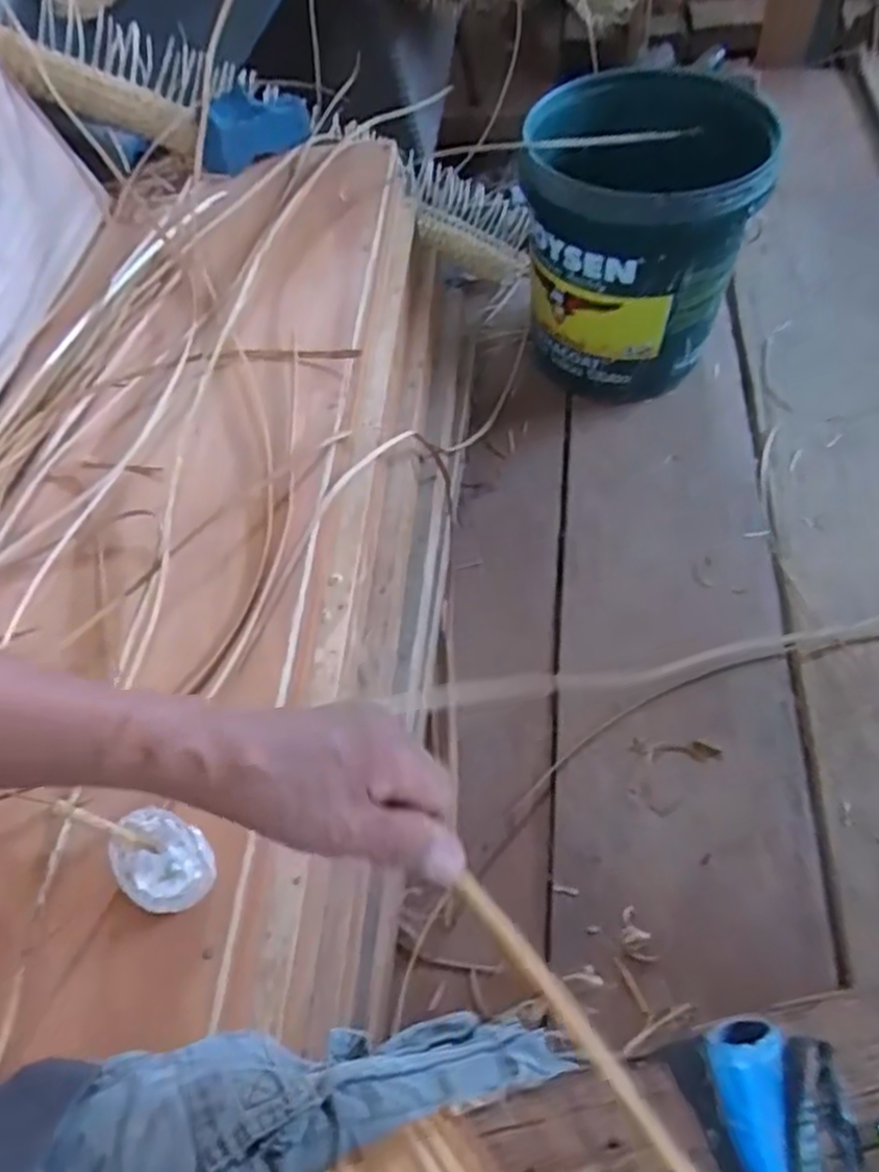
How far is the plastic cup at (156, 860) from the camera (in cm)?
45.3
